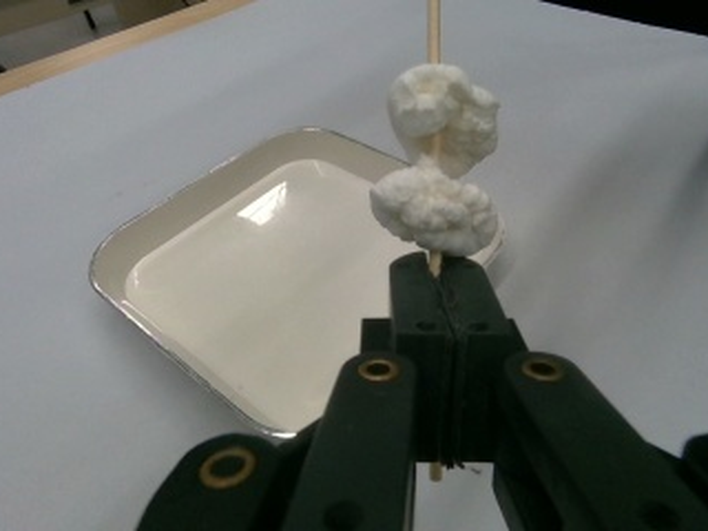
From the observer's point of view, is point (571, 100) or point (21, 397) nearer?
point (21, 397)

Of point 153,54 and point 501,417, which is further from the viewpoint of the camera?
point 153,54

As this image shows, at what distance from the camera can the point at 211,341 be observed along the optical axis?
0.669 feet

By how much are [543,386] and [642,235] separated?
0.211 metres

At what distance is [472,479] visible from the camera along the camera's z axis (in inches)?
6.32

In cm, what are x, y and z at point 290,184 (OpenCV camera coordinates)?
(-3.5, -4.6, 27.5)

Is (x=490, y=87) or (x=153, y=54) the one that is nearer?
(x=490, y=87)

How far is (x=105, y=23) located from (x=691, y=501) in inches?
96.67

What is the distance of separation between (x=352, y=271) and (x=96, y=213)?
0.490ft

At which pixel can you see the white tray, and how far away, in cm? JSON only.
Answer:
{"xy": [189, 237], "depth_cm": 24.8}

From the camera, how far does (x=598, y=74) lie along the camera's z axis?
35.9 centimetres

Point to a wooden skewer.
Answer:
(430,27)

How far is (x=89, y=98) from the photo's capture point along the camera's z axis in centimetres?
36.2

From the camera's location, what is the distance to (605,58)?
37.6 cm

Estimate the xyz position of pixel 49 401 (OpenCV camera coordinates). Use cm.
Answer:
(-11.8, 5.3, 19.2)

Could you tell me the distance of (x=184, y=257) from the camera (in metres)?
0.239

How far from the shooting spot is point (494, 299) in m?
0.091

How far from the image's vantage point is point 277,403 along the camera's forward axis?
18.3 centimetres

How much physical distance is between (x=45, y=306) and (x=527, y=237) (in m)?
0.232
